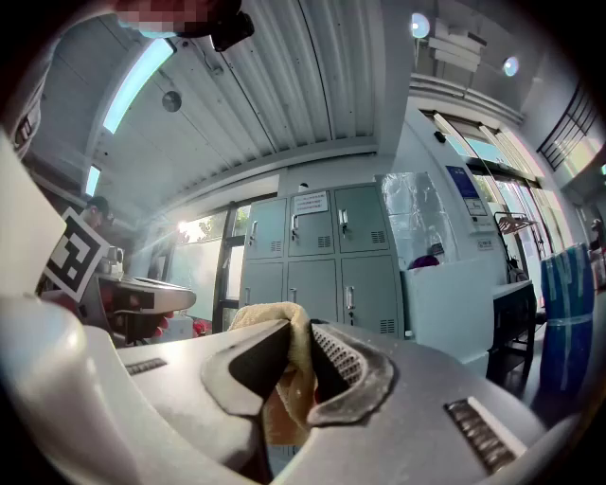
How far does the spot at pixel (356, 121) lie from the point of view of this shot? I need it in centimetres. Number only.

128.8

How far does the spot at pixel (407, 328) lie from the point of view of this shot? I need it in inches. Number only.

20.6

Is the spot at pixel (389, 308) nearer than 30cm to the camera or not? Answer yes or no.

no

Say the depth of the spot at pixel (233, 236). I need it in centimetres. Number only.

187.5

